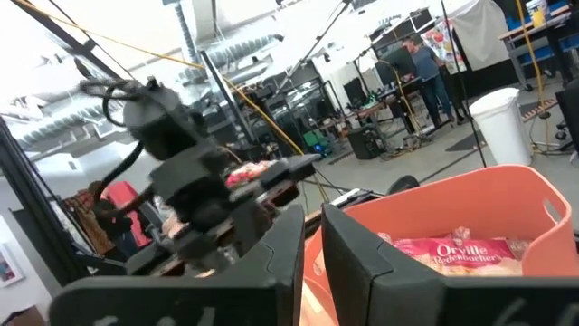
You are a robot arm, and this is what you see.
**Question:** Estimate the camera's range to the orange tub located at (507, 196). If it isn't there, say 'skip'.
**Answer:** 36 centimeters

